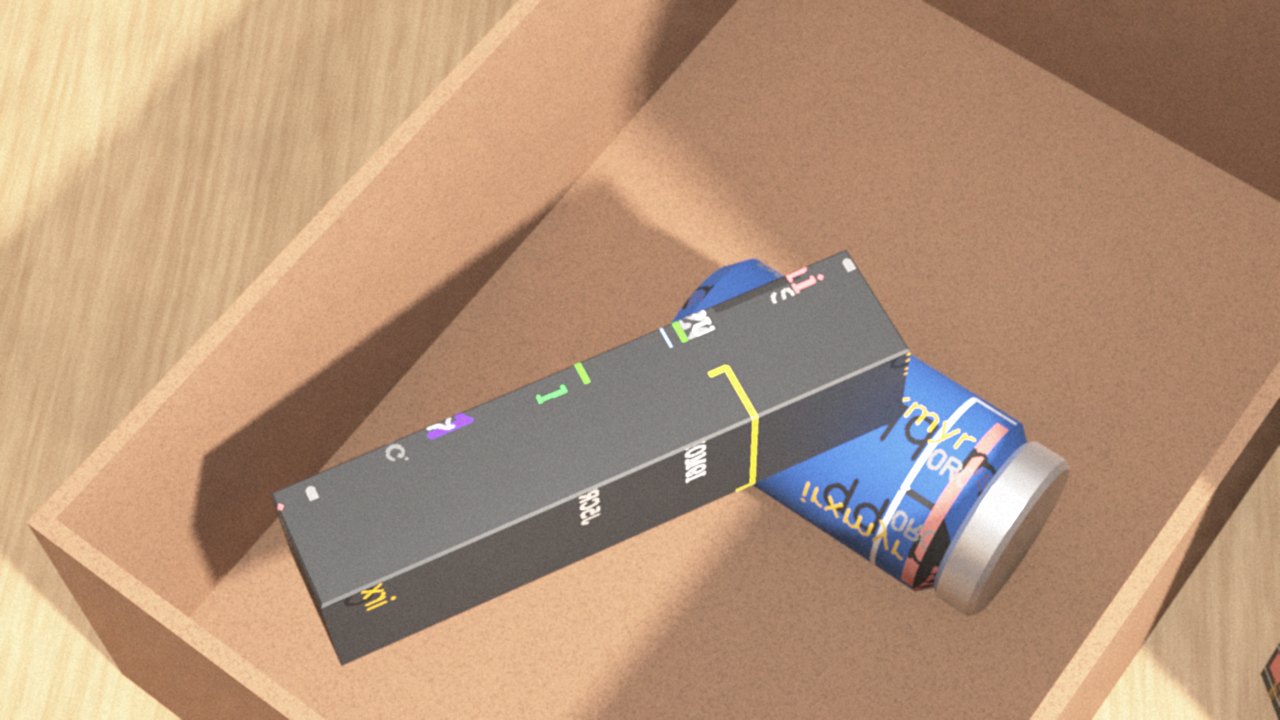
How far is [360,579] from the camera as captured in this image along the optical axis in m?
0.638

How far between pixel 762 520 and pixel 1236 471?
0.539 ft

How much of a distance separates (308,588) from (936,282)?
0.850 feet

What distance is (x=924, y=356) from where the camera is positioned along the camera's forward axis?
31.11 inches

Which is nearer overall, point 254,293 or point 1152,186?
point 254,293

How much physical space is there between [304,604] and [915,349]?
224 millimetres

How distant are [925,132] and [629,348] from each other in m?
0.207

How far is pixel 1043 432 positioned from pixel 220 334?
281mm

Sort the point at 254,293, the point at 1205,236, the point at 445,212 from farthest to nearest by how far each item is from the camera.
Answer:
the point at 1205,236 > the point at 445,212 > the point at 254,293

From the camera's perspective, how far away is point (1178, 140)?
0.826m

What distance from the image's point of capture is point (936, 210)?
2.683 ft

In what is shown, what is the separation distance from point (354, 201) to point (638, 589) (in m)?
0.162

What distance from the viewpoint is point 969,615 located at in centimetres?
72.3

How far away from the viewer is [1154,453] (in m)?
0.771

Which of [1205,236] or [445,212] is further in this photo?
[1205,236]

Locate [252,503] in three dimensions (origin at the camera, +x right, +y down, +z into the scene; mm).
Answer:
(-125, 46, 744)

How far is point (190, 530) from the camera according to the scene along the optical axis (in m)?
0.716

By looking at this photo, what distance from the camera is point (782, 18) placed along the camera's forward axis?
85.9 centimetres

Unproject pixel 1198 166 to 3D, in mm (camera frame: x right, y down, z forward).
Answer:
(200, -69, 824)

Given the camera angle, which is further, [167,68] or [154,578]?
[167,68]

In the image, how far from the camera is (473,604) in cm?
67.7

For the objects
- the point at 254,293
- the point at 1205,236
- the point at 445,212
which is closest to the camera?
the point at 254,293

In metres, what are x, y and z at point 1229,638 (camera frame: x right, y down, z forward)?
(0.190, 0.090, 0.743)
